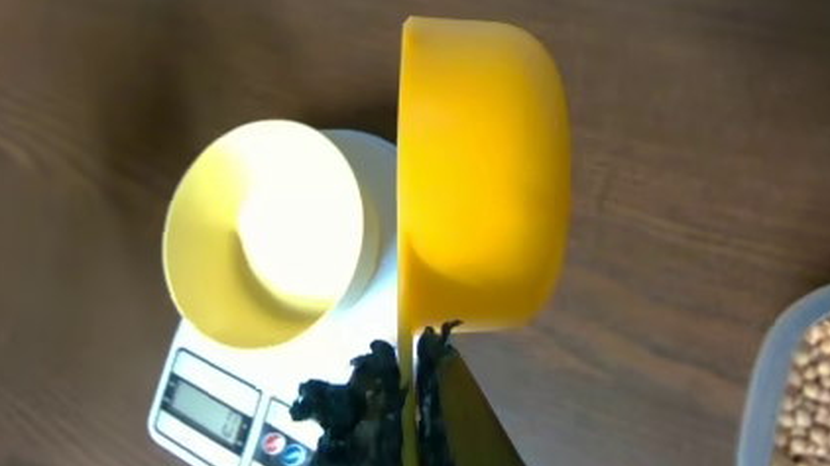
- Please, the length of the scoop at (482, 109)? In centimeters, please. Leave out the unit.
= 5.4
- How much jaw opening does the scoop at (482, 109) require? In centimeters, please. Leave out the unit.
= 2.9
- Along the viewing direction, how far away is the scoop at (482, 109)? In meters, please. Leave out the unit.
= 0.105
